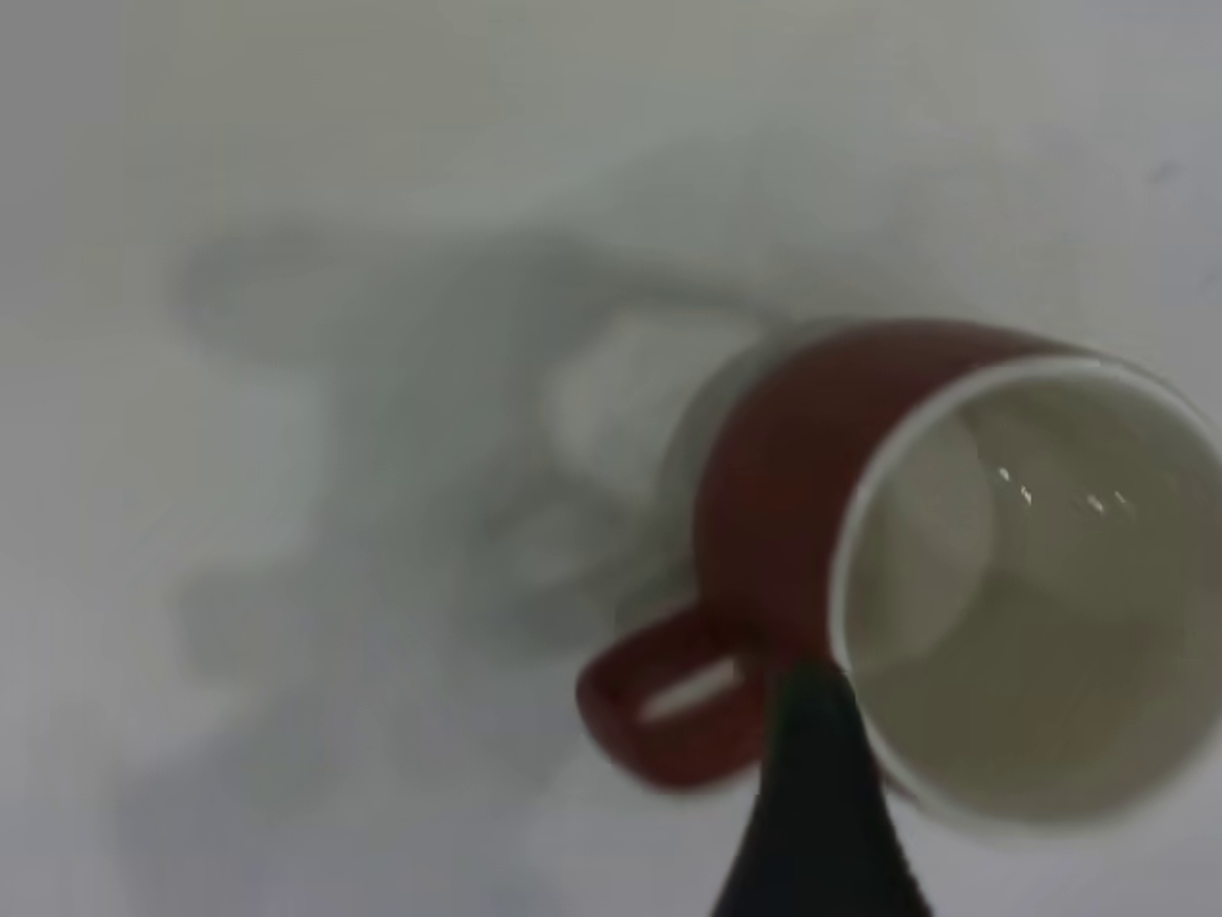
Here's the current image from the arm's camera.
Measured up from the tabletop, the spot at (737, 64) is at zero centimetres.
